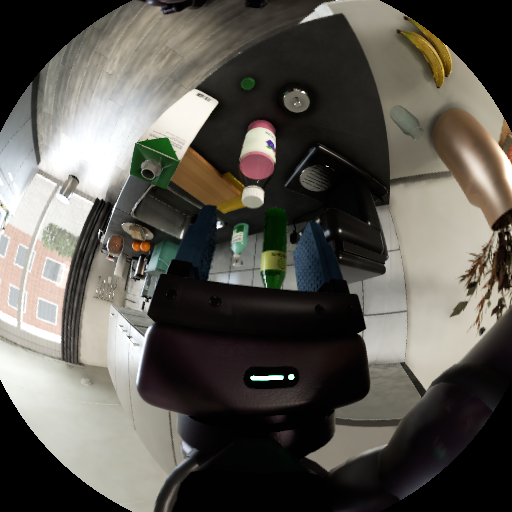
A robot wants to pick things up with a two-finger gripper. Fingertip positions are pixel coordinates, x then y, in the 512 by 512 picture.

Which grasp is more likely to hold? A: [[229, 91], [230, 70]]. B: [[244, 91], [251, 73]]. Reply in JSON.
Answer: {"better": "B", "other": "misses"}

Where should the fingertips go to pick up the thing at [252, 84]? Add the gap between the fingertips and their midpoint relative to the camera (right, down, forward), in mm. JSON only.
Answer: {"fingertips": [[236, 77], [259, 88]], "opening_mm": 50, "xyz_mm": [-15, -331, 207]}

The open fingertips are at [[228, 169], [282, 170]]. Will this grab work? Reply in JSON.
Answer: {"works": false, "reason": "misses"}

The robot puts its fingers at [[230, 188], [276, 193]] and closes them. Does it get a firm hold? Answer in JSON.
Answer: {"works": true}

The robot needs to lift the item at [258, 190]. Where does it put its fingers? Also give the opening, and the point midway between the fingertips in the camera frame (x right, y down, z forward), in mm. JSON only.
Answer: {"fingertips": [[236, 185], [270, 189]], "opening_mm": 53, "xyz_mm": [-4, -107, 254]}

